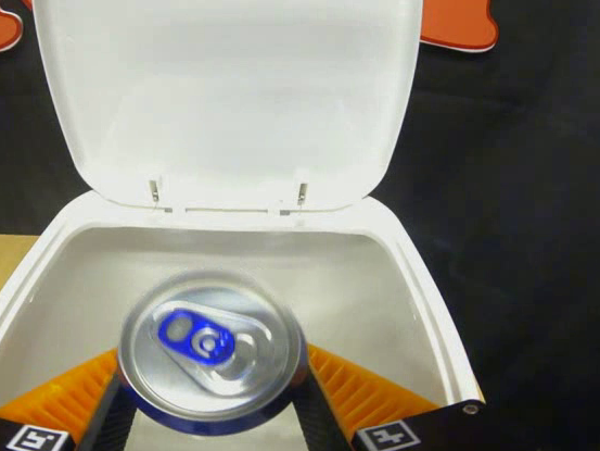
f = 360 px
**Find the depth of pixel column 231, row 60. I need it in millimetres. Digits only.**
144

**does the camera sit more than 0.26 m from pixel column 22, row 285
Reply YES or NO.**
NO

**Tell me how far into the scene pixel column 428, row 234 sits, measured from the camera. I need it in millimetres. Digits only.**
614

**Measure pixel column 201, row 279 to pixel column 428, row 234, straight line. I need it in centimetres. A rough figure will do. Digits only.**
57

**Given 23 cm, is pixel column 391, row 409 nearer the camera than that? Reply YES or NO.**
YES

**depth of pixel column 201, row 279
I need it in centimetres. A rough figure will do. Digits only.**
12

